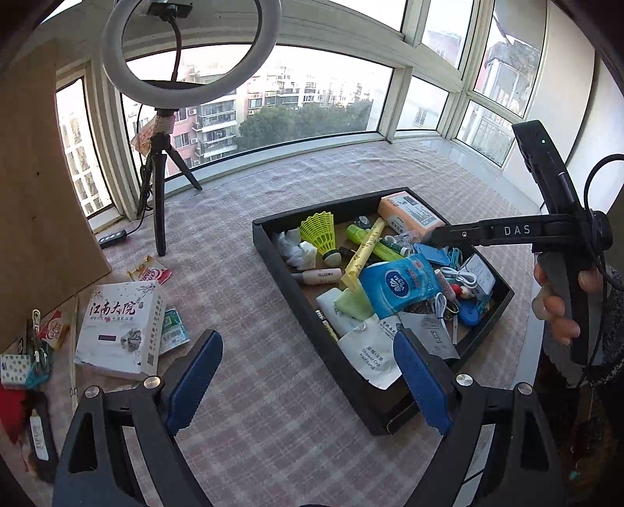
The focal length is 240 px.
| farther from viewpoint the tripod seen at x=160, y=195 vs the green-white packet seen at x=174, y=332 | the tripod |
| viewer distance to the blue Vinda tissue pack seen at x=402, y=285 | 11.0 in |
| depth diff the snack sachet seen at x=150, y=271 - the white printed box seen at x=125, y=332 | 4.0 in |
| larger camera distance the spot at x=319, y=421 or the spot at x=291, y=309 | the spot at x=291, y=309 |
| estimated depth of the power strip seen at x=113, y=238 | 12.6 in |
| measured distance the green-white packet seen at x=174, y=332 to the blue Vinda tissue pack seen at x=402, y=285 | 11.3 in |
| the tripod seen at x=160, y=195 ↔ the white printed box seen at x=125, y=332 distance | 8.1 in |
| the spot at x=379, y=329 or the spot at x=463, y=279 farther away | the spot at x=463, y=279 |
